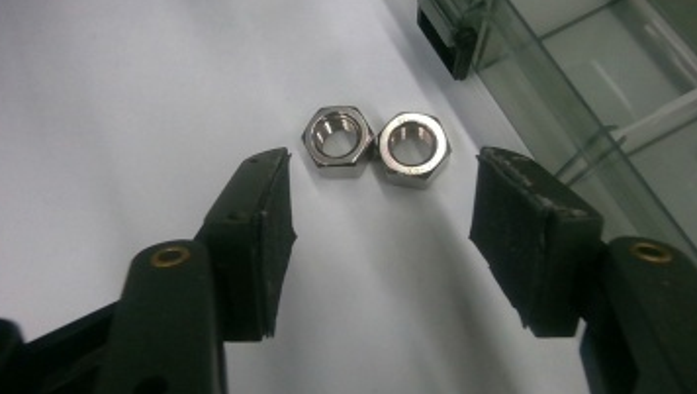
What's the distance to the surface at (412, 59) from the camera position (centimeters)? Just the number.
15.0
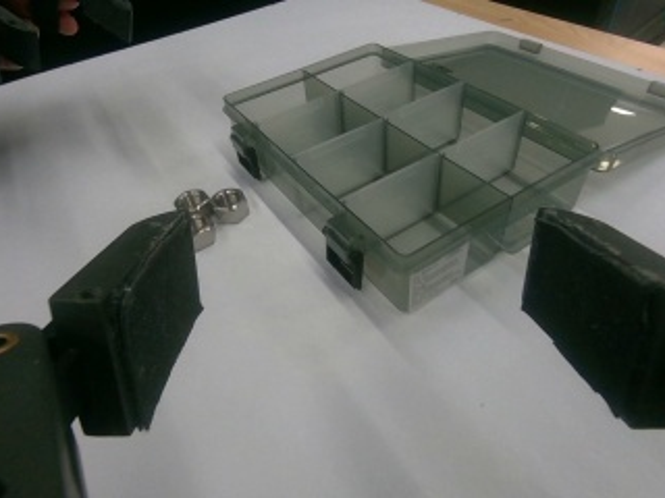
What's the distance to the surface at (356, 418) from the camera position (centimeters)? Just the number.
18.2
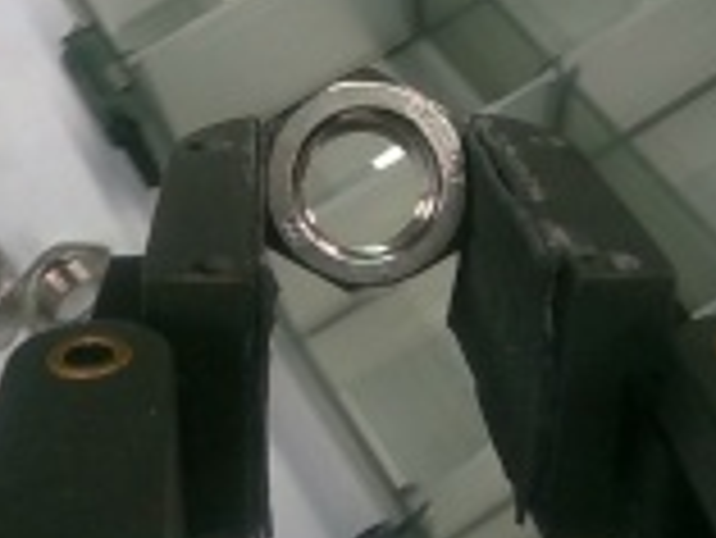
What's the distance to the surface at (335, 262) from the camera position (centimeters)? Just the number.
9.2
